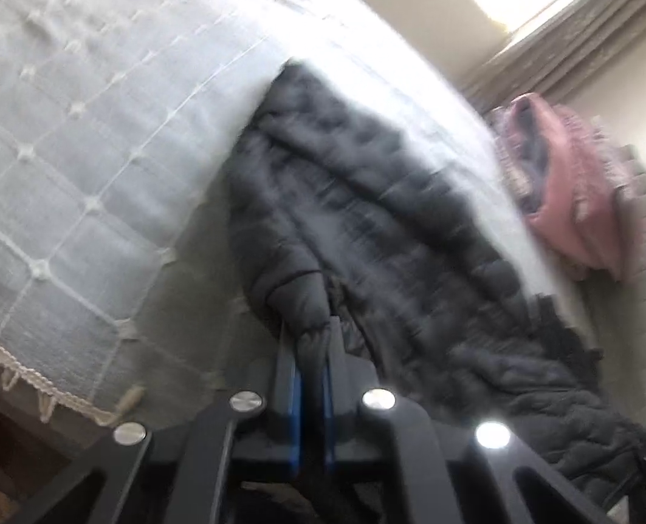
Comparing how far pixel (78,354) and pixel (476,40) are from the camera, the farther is pixel (476,40).
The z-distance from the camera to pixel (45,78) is 242 mm.
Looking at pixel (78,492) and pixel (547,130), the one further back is pixel (547,130).
